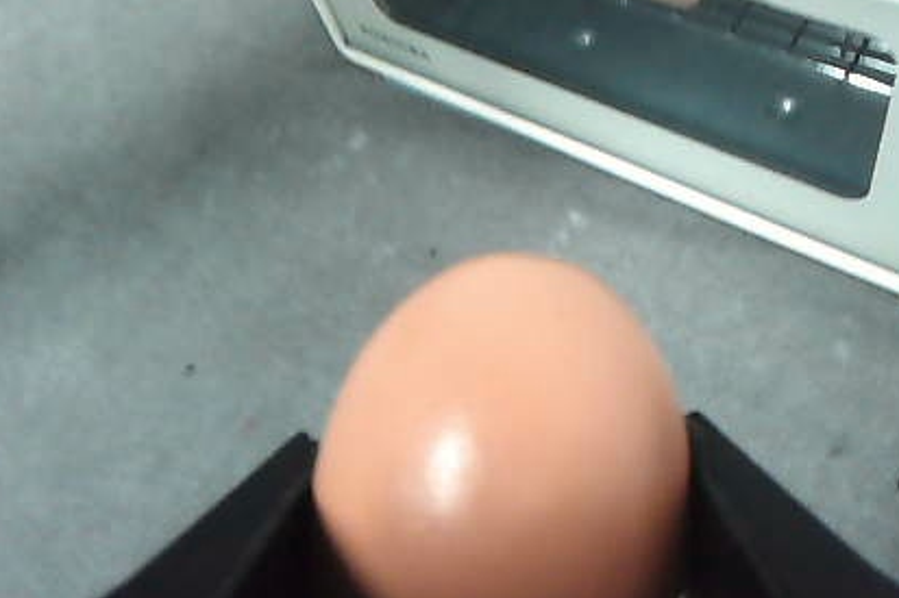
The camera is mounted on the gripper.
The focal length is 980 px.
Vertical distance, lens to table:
38.5 cm
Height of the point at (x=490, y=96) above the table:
4.0 cm
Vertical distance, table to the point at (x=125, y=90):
0.0 cm
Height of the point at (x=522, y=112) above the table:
3.7 cm
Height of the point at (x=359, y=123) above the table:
0.0 cm
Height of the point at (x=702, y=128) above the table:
7.7 cm
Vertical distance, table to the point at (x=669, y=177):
3.5 cm
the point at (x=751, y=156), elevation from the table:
7.3 cm
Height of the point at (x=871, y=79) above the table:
13.7 cm
